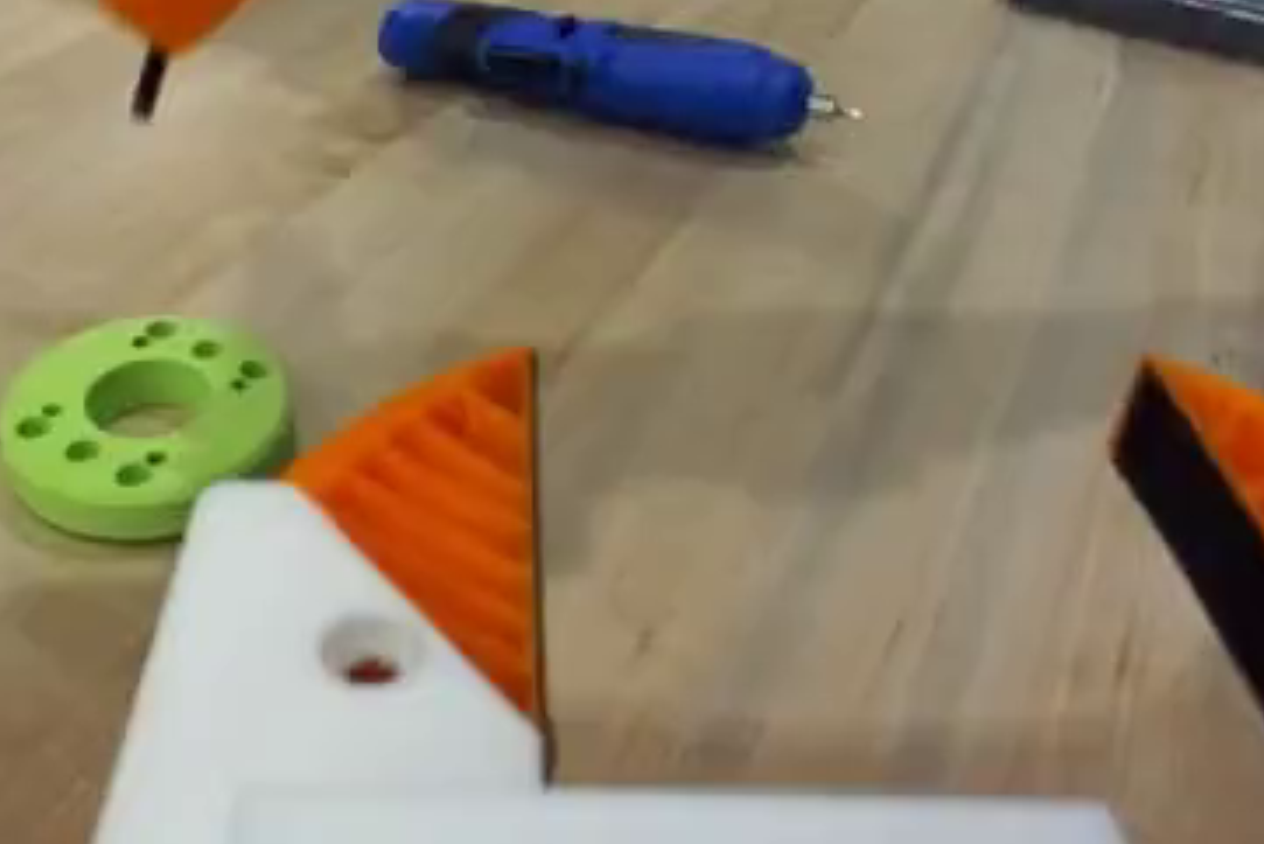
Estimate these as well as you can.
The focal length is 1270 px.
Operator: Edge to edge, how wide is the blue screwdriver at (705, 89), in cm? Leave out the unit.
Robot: 4.3
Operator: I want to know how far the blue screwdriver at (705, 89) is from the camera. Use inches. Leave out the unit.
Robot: 22.6
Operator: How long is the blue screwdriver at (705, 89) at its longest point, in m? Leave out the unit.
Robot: 0.235
